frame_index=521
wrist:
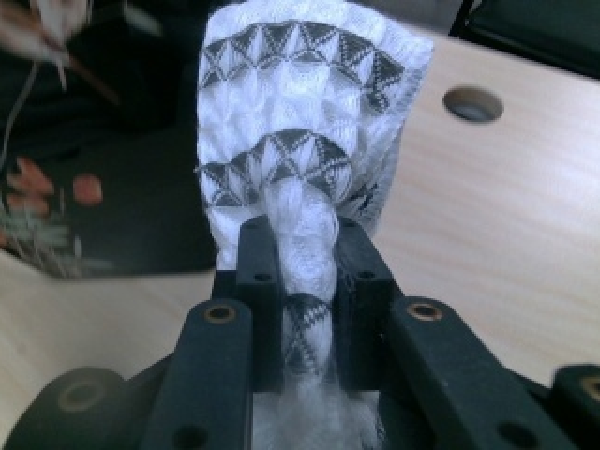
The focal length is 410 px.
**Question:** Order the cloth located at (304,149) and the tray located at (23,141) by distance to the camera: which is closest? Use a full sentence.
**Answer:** Of the tray located at (23,141) and the cloth located at (304,149), the one nearer the lens is the cloth.

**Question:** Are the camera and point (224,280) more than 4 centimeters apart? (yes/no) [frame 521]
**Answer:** yes

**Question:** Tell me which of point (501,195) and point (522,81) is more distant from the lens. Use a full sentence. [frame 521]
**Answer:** Of point (501,195) and point (522,81), the one sitting further away is point (522,81).

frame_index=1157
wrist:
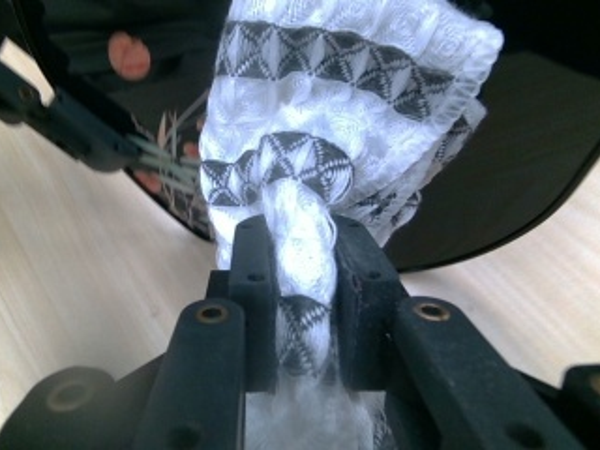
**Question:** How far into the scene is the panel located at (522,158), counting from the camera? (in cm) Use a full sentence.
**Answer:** The range from the camera to the panel located at (522,158) is 14.4 centimeters.

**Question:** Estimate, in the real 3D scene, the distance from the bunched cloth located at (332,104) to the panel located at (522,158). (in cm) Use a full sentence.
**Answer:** In the real scene, the bunched cloth located at (332,104) and the panel located at (522,158) are separated by 7.9 centimeters, point to point.

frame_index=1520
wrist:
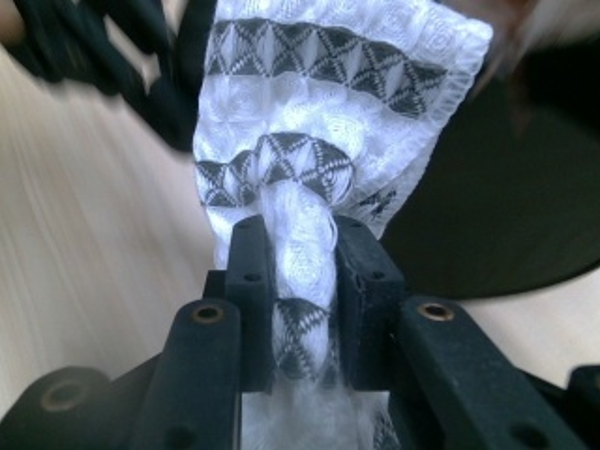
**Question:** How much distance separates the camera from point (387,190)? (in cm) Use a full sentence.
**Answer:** The distance from the camera to point (387,190) is 10.4 centimeters.

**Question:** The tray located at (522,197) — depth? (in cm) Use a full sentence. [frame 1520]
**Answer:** The camera depth at the tray located at (522,197) is 16.8 centimeters.

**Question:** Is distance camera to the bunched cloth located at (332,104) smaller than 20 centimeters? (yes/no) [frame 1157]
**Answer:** yes

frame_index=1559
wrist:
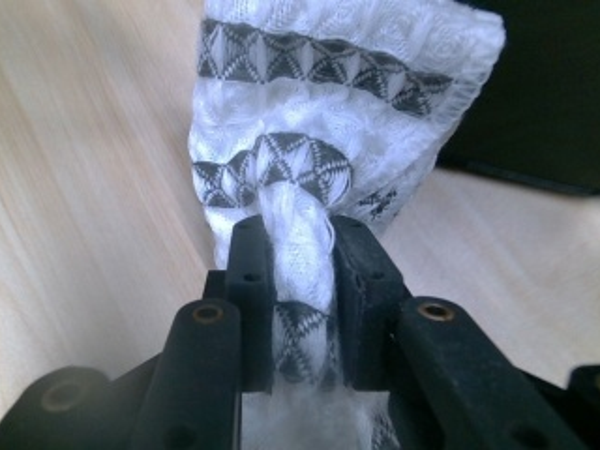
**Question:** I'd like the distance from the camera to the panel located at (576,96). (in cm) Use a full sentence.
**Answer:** The estimated depth of the panel located at (576,96) from the camera is 16.2 centimeters.

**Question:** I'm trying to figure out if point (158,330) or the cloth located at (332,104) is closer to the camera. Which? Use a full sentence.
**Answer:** Of point (158,330) and the cloth located at (332,104), the camera is closer to the cloth located at (332,104).

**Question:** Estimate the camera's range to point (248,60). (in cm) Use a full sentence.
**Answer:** The estimated depth of point (248,60) from the camera is 9.7 centimeters.

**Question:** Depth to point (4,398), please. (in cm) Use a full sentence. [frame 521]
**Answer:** The z-distance from the camera to point (4,398) is 21.9 centimeters.

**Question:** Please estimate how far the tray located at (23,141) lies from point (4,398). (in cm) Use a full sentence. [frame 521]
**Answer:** Between the tray located at (23,141) and point (4,398), the distance is 15.1 centimeters.

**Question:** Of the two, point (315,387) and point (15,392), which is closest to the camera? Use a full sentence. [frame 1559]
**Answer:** Measured from the camera, the closer of point (315,387) and point (15,392) is point (315,387).

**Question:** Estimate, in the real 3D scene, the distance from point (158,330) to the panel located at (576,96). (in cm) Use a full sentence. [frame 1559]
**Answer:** Point (158,330) and the panel located at (576,96) sit about 17.4 centimeters from each other.

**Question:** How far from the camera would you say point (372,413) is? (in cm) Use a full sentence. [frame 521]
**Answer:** The camera's distance to point (372,413) comes out to 8.8 centimeters.

